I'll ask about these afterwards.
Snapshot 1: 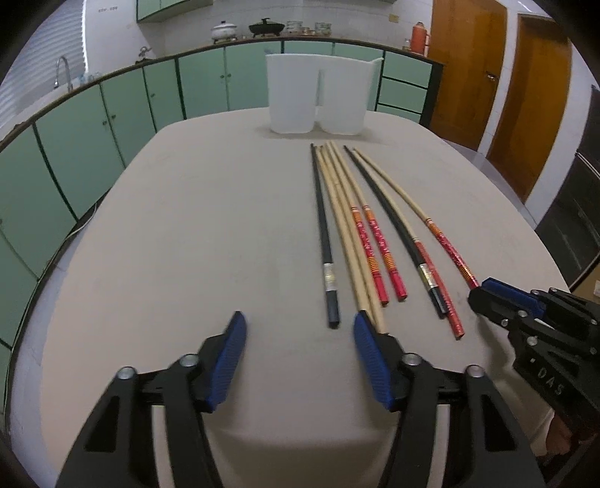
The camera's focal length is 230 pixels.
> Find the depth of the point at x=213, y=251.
approx. 16.0 cm
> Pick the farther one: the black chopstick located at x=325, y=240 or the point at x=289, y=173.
the point at x=289, y=173
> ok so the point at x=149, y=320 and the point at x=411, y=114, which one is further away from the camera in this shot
the point at x=411, y=114
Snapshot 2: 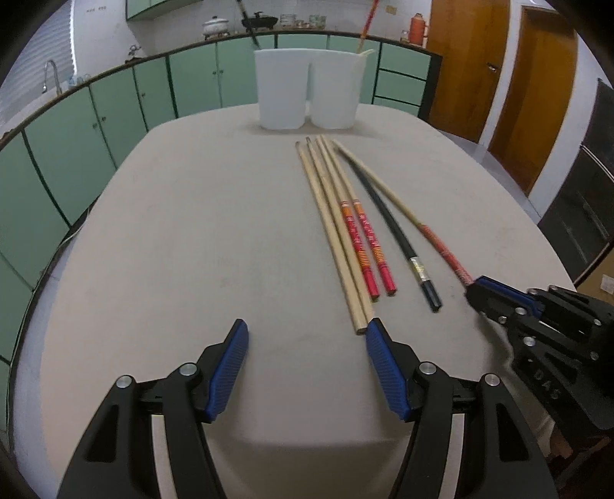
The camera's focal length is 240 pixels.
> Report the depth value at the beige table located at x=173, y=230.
approx. 17.2 cm
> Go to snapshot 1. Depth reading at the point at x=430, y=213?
approx. 19.9 cm
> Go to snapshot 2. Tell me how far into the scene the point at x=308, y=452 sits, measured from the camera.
approx. 8.7 cm
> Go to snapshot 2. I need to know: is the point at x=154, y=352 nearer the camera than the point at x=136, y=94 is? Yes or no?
yes
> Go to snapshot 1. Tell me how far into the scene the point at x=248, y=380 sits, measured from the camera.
approx. 10.5 cm
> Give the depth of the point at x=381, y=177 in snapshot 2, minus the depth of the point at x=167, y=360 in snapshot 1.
12.2 cm
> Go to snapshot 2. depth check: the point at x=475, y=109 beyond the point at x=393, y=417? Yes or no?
yes
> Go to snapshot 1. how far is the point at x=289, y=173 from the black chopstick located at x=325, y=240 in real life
approx. 10.2 cm
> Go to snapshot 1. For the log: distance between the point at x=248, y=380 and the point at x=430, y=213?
approx. 21.1 cm
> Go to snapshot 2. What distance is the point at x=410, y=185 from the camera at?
approx. 22.3 cm
